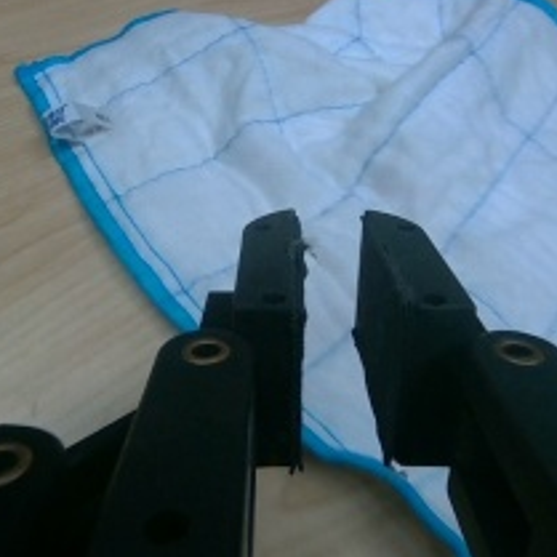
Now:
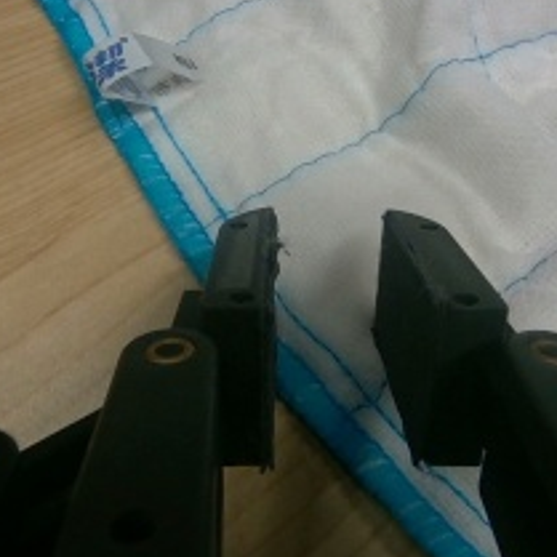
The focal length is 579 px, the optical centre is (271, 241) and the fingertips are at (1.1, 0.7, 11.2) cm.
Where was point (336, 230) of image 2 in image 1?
[179, 210]
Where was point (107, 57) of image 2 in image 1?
[55, 114]
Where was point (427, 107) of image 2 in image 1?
[243, 144]
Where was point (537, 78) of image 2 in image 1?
[310, 134]
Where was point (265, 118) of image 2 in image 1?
[146, 148]
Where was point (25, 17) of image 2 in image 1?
[9, 91]
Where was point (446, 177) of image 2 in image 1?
[246, 185]
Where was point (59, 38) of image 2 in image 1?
[30, 104]
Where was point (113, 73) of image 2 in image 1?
[58, 123]
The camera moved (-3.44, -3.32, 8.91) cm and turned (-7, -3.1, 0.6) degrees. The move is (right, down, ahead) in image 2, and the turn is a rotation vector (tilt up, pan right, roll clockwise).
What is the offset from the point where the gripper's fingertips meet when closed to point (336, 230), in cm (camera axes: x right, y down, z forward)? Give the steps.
Match in image 1: (179, 210)
Lens distortion: small
With the camera's turn undone = (179, 210) rotated by (7, 3.1, -0.6) degrees = (209, 140)
Disparity in x = 209 − 336 = -127 px
Pixels from centre = 209 − 271 = -62 px
Depth = (focal length × move right − pixels from centre × move ahead) ÷ disparity = (579 × (-3.44) − (-62) × 8.91) ÷ (-127) = (-1991.76 − (-552.42)) ÷ (-127) = -1439.34 ÷ (-127) = 11.3 cm
Right of the camera = (x − centre x) × depth ÷ focal length = (336 − 271) × 11.3 ÷ 579 = 1.3 cm
Down from the camera = (y − centre y) × depth ÷ focal length = (230 − 241) × 11.3 ÷ 579 = -0.2 cm
From the fingertips = (right, down, depth) − fingertips = (1.3, -0.2, 11.3) − (1.1, 0.7, 11.2) = (0.2, -0.9, 0.1) cm
If I closed now, would that point be between the fingertips? yes
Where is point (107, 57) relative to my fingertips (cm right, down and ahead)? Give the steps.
Match in image 1: (55, 114)
Lens distortion: small
With the camera's turn undone = (55, 114) rotated by (7, 3.1, -0.6) degrees = (82, 43)
Disparity in x = 82 − 107 = -25 px
Pixels from centre = 82 − 271 = -189 px
Depth = (focal length × move right − pixels from centre × move ahead) ÷ disparity = (579 × (-3.44) − (-189) × 8.91) ÷ (-25) = (-1991.76 − (-1683.99)) ÷ (-25) = -307.77 ÷ (-25) = 12.3 cm
Right of the camera = (x − centre x) × depth ÷ focal length = (107 − 271) × 12.3 ÷ 579 = -3.5 cm
Down from the camera = (y − centre y) × depth ÷ focal length = (57 − 241) × 12.3 ÷ 579 = -3.9 cm
From the fingertips = (right, down, depth) − fingertips = (-3.5, -3.9, 12.3) − (1.1, 0.7, 11.2) = (-4.6, -4.6, 1.1) cm
If I closed now, would that point be between the fingertips? no
